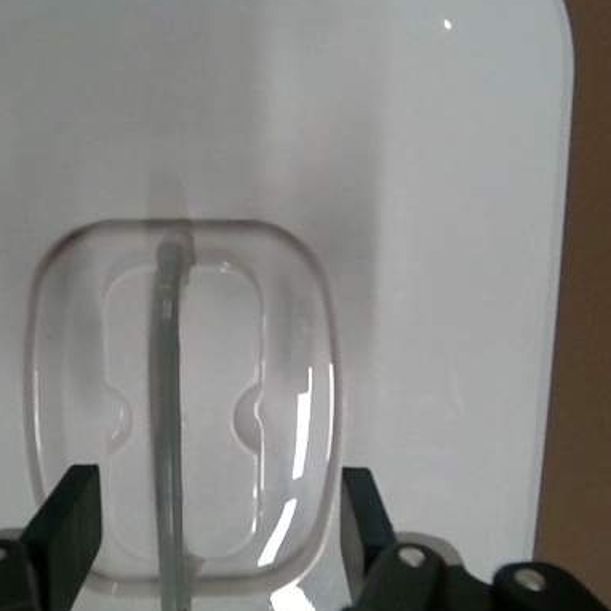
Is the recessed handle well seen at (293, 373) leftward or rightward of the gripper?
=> right
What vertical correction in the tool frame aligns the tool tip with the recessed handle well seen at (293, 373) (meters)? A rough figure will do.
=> up 0.03 meters
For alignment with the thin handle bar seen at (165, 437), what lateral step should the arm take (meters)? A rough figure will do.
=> left 0.02 meters
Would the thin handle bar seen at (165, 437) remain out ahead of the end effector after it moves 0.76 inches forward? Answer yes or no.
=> yes
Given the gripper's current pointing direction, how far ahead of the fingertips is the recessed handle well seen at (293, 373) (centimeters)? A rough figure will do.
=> approx. 3 centimeters
